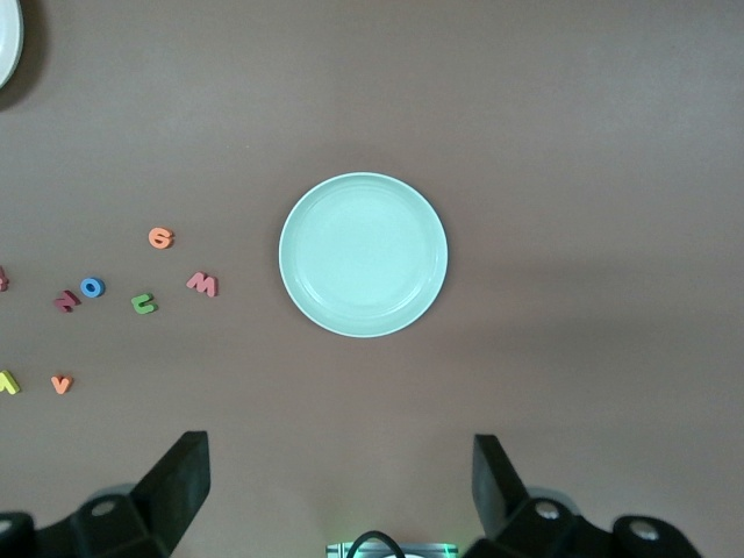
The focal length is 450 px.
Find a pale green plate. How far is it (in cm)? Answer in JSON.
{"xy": [363, 255], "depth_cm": 55.2}
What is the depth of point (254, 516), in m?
0.658
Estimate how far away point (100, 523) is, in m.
0.100
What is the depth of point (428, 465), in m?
0.632
